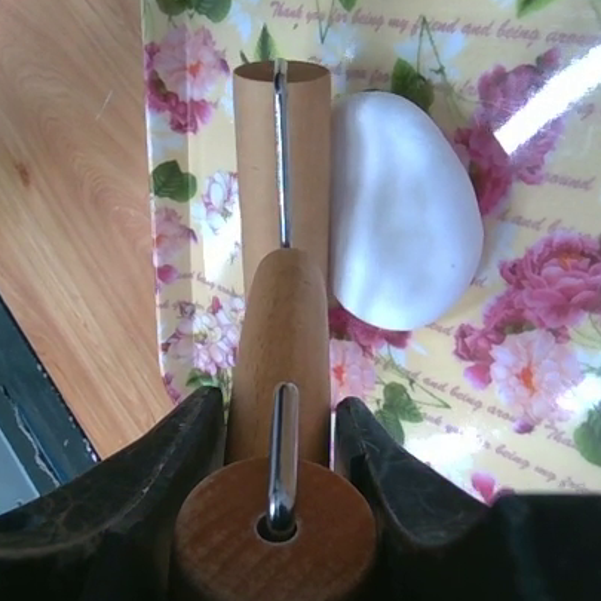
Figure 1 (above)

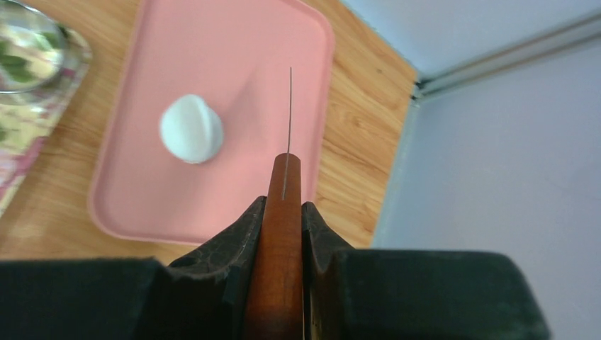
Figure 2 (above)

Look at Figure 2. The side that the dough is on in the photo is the left.
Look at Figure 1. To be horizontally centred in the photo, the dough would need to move left.
